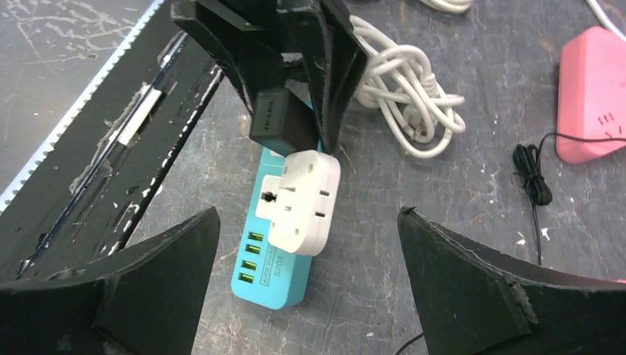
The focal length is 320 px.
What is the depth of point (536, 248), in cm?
28.1
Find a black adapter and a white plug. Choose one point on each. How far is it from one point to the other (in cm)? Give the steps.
Black adapter: pixel (283, 129), depth ~ 19.8 cm
White plug: pixel (311, 173), depth ~ 19.5 cm
Offset across the image ~ 3.3 cm
Depth offset = 19.8 - 19.5 = 0.3 cm
Distance = sqrt(offset across the image**2 + depth offset**2) = sqrt(3.3**2 + 0.3**2) = 3.3 cm
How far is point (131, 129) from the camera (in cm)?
32.5
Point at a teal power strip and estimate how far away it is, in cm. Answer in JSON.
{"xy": [270, 274], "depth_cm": 23.4}
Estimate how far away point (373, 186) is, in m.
0.303
